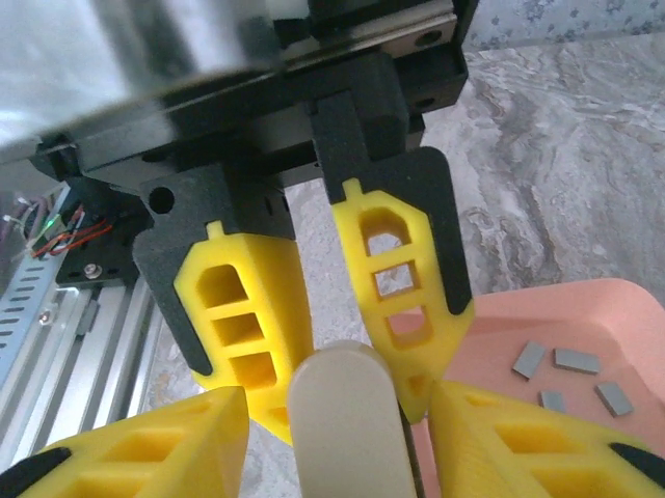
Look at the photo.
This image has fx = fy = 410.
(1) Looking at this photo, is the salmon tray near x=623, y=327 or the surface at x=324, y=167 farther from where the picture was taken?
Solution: That's the salmon tray near x=623, y=327.
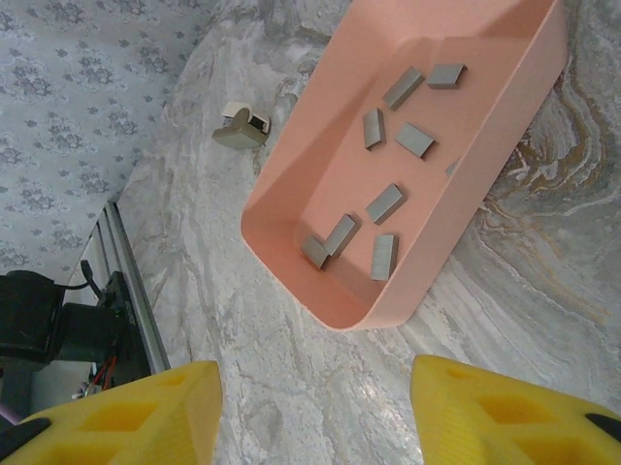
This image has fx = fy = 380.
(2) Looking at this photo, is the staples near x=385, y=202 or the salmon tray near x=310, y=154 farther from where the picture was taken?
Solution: That's the salmon tray.
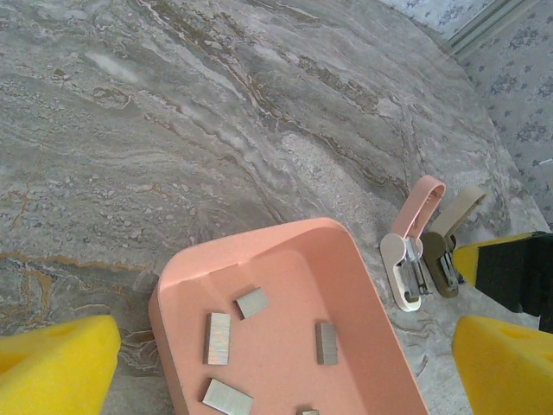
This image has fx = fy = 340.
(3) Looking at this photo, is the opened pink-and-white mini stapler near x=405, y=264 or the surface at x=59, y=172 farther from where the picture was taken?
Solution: That's the opened pink-and-white mini stapler near x=405, y=264.
